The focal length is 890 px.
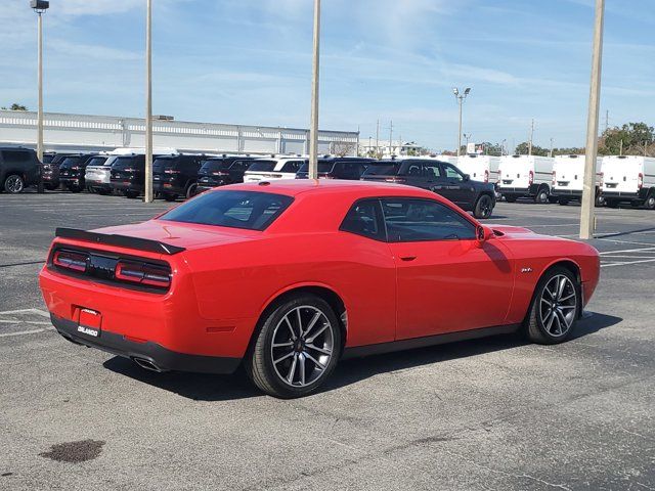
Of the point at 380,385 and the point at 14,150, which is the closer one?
the point at 380,385

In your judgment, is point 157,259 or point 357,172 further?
point 357,172

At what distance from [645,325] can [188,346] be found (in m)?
5.55

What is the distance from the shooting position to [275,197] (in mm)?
6805

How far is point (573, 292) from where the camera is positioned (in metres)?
8.34

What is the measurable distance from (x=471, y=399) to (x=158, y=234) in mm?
2479

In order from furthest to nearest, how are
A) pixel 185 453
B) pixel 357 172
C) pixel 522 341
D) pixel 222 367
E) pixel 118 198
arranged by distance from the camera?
pixel 118 198
pixel 357 172
pixel 522 341
pixel 222 367
pixel 185 453

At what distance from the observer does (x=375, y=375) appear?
6.88 meters

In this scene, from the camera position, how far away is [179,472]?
469cm

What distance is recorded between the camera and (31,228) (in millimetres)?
19656

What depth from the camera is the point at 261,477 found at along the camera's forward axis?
4.64m

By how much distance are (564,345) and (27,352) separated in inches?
187

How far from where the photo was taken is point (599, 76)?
65.8 feet

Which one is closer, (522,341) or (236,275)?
(236,275)

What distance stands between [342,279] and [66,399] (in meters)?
2.06

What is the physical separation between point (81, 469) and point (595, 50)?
58.9 ft

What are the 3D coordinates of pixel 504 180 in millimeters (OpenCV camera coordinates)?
(8152, -3001, 41250)

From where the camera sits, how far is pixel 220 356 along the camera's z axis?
583 cm

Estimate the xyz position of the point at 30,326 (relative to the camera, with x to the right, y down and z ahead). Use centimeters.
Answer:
(-280, 77, 841)

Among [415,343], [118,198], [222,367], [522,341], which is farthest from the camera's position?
[118,198]

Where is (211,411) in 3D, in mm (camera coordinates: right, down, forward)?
(-755, 1081, 5809)

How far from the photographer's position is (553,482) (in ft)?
15.4

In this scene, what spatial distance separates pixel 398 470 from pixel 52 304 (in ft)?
9.73
